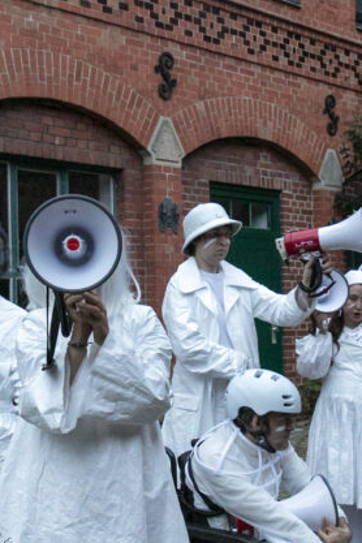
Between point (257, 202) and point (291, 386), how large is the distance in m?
7.72

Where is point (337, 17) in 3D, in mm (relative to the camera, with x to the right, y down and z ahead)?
(2001, -3231, 12033)

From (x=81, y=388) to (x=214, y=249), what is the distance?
243 cm

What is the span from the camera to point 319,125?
11.7 m

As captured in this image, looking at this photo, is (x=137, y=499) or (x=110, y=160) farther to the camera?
(x=110, y=160)

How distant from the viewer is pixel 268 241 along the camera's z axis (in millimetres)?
11135

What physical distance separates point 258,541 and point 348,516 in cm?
208

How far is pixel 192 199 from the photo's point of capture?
10073mm

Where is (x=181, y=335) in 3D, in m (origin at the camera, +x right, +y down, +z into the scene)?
(0.00, 0.32, 4.59)

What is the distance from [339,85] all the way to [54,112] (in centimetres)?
471

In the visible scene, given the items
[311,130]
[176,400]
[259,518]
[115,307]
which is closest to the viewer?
[115,307]

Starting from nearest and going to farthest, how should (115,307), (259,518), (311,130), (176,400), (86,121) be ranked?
1. (115,307)
2. (259,518)
3. (176,400)
4. (86,121)
5. (311,130)

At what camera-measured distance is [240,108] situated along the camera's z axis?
10.5 metres

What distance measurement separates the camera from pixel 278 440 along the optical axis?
11.4 ft

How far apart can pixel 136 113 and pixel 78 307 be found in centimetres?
710

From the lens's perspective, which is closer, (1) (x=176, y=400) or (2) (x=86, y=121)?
(1) (x=176, y=400)

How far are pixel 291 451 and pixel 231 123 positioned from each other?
710cm

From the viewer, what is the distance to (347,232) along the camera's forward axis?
4362mm

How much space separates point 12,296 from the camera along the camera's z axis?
8.37 meters

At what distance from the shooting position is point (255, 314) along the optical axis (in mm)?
5034

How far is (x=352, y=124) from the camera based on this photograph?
1218 centimetres

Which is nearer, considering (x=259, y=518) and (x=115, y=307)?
(x=115, y=307)

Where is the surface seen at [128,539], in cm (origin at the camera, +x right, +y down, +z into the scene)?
(-15, 76, 258)
